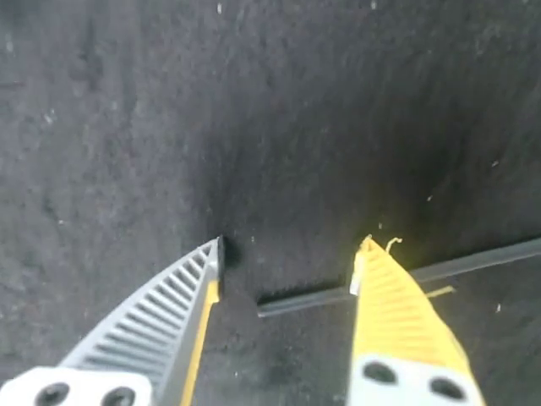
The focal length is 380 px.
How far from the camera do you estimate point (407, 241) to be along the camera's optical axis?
0.446 feet

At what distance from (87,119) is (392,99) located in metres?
0.09

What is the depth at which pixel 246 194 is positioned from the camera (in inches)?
5.09

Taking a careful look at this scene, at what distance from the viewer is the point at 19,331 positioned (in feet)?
0.52

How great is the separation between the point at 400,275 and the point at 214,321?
0.261 ft

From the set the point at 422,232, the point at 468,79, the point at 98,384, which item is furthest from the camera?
the point at 422,232

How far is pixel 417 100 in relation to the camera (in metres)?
0.12

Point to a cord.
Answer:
(304, 298)

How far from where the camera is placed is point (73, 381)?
71 millimetres

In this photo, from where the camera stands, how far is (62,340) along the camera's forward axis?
160mm

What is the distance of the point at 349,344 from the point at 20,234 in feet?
0.43

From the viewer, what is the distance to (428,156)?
122 millimetres

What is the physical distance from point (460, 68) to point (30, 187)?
14.0 centimetres

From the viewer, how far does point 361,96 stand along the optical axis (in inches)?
4.50

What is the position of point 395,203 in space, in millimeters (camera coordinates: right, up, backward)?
(45, -2, -130)

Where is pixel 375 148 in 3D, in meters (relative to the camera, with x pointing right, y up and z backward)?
(0.036, 0.015, -0.121)

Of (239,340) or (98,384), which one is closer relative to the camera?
(98,384)

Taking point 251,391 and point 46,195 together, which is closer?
point 46,195
